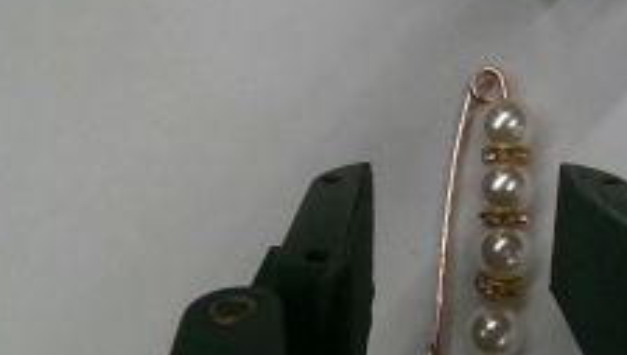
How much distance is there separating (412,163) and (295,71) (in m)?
0.04

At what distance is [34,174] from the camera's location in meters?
0.18

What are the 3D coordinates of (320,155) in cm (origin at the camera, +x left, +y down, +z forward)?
(-0.2, -0.5, 14.5)

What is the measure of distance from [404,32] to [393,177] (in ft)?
0.11

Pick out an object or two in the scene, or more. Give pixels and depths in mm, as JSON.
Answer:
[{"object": "pearl pin", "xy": [477, 252], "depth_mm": 125}]

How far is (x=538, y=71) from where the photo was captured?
126 mm

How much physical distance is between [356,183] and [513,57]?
0.05 meters

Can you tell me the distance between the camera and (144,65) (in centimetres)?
16.9

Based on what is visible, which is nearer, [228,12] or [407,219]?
[407,219]

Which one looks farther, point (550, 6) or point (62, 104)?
point (62, 104)

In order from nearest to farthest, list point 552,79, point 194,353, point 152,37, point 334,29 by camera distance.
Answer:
point 194,353, point 552,79, point 334,29, point 152,37

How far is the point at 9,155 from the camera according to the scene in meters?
0.18

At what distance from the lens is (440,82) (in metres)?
0.14

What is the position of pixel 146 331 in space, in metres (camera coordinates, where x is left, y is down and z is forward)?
(0.040, 0.038, 0.159)

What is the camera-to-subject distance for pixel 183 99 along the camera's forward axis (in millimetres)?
163

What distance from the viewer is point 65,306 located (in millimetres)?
170

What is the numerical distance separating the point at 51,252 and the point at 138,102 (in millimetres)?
46

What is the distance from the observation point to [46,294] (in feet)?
0.57
